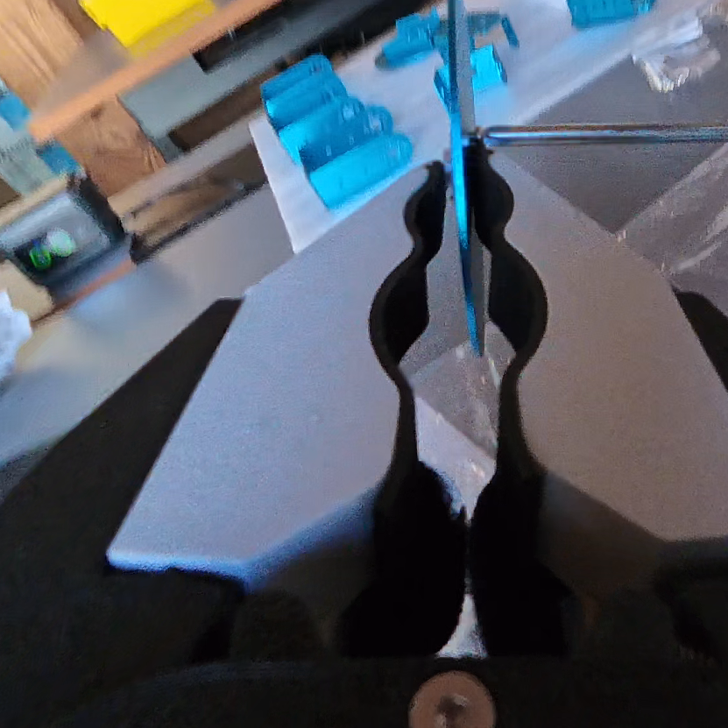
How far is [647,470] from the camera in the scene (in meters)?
0.072

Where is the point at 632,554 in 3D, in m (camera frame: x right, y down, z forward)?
(0.026, 0.017, 0.067)

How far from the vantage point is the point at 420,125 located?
0.450 m

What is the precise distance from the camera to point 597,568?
2.81 inches

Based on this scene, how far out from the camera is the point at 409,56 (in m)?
0.534

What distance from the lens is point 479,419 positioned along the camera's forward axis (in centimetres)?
26.2

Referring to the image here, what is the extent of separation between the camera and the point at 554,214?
0.351 ft

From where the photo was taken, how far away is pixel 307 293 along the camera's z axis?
9.8cm

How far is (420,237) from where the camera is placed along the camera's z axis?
4.22 inches

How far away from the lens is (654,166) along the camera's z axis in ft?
0.977
